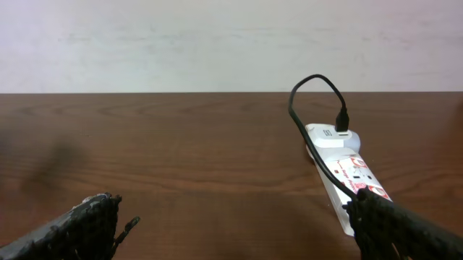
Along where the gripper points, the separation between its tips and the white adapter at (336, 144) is two hundred twenty-one millimetres.
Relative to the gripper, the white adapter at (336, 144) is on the right.
